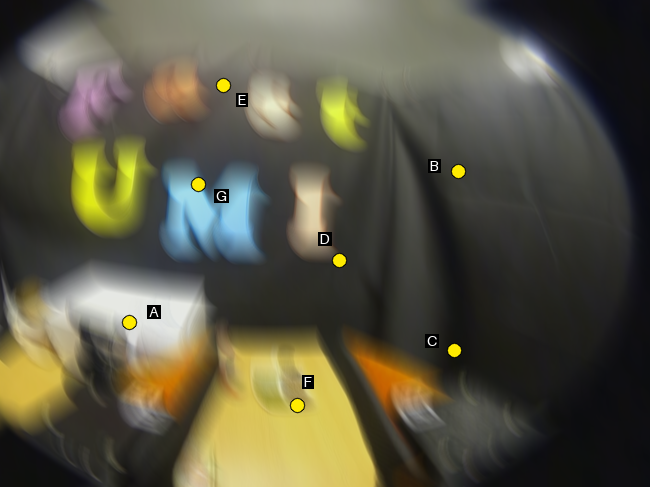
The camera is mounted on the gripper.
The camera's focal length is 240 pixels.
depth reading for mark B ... 759 millimetres
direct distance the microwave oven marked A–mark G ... 577 millimetres
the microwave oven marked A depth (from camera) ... 348 millimetres
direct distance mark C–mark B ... 733 millimetres
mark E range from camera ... 699 millimetres
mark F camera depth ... 476 millimetres
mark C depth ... 707 millimetres
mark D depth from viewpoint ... 979 millimetres
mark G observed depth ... 728 millimetres
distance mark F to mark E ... 1271 millimetres
